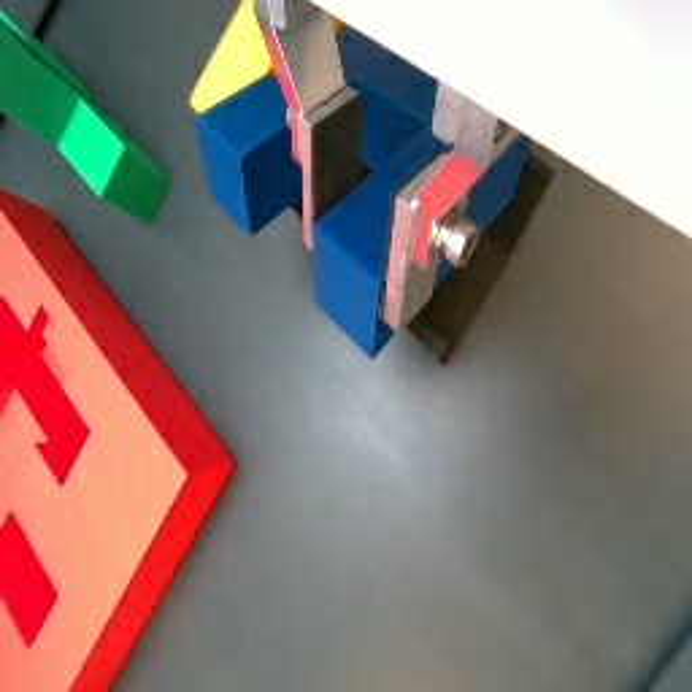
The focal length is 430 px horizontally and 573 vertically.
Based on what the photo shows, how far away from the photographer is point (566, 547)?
0.715 ft

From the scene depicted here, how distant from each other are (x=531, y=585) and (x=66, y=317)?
0.292 m

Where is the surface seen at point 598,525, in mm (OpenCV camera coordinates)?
(133, 68, 214)

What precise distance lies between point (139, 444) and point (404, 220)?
18.8 cm

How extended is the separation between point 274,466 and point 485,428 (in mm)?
129

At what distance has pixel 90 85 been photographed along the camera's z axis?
340 millimetres

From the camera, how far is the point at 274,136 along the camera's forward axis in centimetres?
18.1

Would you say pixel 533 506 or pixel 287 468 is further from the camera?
pixel 287 468

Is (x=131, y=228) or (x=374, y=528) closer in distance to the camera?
(x=374, y=528)

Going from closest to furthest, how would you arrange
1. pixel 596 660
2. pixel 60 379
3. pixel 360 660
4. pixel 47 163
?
pixel 596 660, pixel 360 660, pixel 60 379, pixel 47 163

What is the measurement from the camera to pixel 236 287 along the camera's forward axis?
0.286m

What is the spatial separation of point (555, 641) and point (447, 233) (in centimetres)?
19.0

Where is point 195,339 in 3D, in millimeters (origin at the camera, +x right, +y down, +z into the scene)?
(-98, -5, 293)

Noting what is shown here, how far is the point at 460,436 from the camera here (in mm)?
238

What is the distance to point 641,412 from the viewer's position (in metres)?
0.212

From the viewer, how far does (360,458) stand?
253mm

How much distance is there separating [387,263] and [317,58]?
5.2 centimetres

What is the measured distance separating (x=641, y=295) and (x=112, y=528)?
30.1cm

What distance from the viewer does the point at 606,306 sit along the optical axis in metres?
0.220

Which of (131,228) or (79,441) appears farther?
(131,228)

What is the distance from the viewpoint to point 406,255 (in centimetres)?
12.2

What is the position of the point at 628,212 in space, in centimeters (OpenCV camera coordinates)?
(15.3, -5.4, 22.1)

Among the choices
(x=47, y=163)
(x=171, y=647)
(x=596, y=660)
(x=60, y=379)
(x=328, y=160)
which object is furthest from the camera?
(x=47, y=163)
